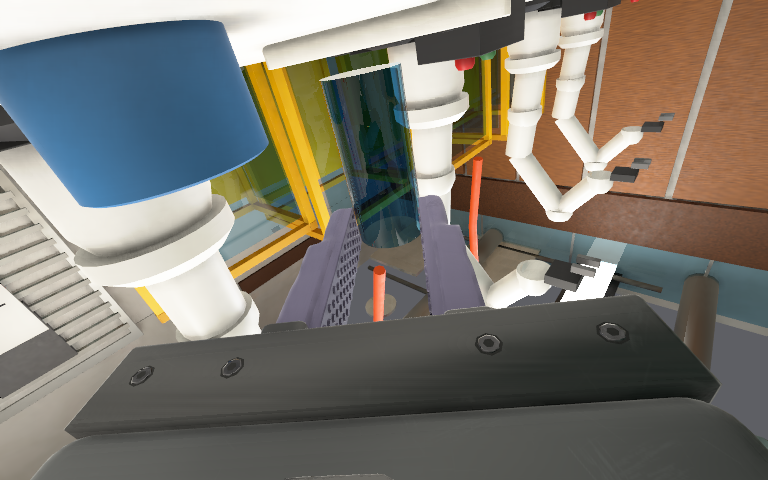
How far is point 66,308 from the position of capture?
2927 mm

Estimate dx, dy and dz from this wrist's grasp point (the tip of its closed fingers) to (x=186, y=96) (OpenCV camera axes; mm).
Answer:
(-66, -37, -50)

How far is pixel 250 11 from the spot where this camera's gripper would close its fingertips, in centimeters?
9.5

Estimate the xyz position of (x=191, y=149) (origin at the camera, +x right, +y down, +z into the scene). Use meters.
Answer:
(-0.065, -0.031, 0.107)

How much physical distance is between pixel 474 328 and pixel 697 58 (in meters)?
3.990

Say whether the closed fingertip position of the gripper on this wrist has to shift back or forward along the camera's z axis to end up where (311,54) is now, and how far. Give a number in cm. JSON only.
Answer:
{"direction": "forward", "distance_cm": 13.4}

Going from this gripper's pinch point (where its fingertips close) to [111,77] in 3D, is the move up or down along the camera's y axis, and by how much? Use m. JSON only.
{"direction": "up", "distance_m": 0.037}

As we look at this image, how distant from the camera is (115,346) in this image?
3.301m

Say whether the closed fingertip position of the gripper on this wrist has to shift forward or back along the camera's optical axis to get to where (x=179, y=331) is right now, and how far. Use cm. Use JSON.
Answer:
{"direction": "forward", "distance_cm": 49.5}

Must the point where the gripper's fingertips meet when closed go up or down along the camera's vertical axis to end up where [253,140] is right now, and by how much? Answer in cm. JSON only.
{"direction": "up", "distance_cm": 3.0}

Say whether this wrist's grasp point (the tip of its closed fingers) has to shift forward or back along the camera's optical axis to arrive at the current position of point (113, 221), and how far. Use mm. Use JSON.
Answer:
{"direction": "forward", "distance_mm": 266}

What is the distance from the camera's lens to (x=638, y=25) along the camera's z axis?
9.156 feet

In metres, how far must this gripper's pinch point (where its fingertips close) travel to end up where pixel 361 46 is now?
0.198

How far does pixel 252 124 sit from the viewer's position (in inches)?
5.04

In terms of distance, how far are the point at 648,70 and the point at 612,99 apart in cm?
33.7

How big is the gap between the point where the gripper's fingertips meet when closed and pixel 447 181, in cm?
96.1

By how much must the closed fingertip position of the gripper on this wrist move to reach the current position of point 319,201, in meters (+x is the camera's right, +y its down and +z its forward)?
(-0.379, -0.215, 1.704)

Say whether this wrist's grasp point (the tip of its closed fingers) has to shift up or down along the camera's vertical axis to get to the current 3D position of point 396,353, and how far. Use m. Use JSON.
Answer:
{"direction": "down", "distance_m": 0.031}

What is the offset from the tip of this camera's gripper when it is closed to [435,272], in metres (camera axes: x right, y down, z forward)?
(0.014, 0.019, -0.055)

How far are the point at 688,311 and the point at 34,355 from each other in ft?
20.190
